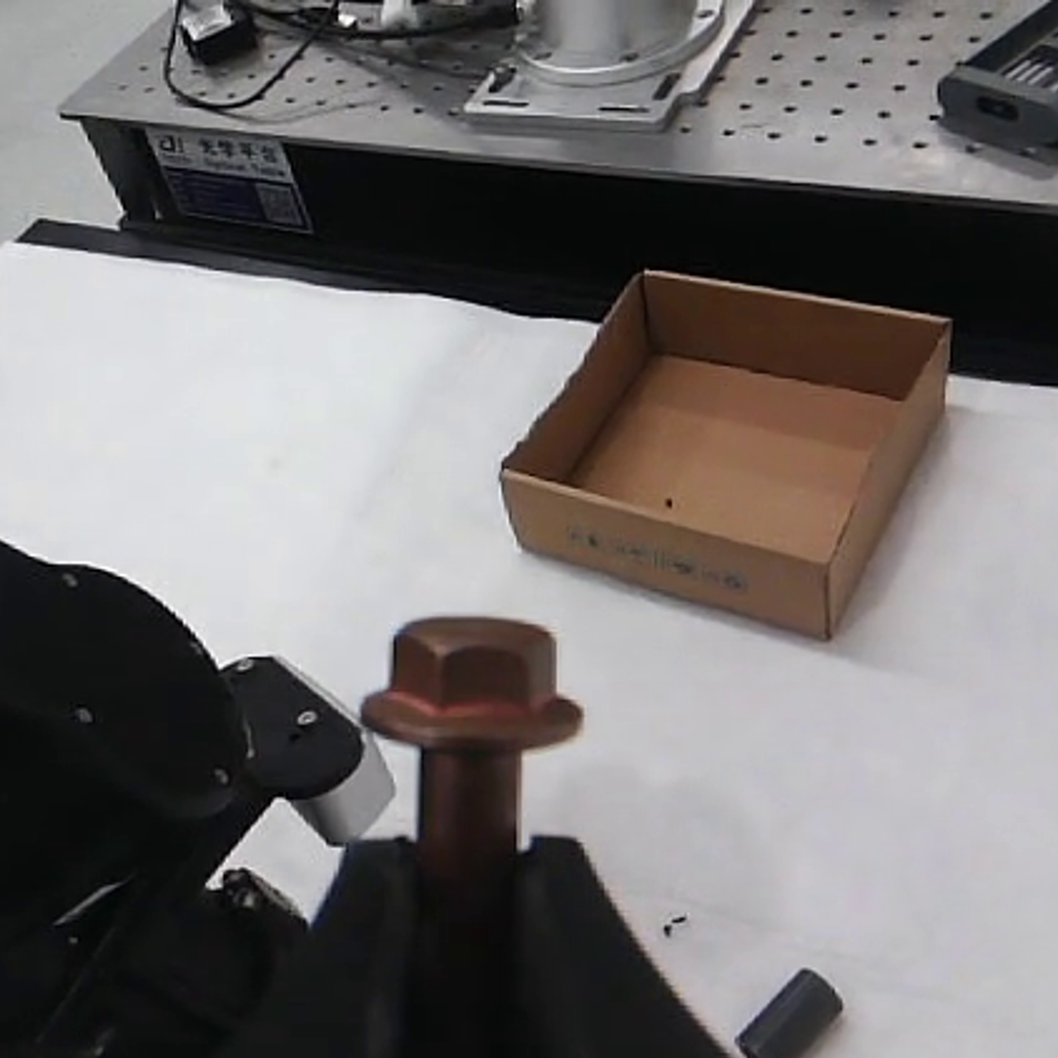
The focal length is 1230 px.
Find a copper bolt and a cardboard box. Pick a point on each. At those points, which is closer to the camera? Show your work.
Copper bolt: at (475, 700), depth ≈ 10.5 cm
Cardboard box: at (725, 457), depth ≈ 57.7 cm
Comparison: 10.5 < 57.7
Closer to the camera: copper bolt
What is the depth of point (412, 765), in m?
0.513
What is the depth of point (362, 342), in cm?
70.0
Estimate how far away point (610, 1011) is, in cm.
8.4
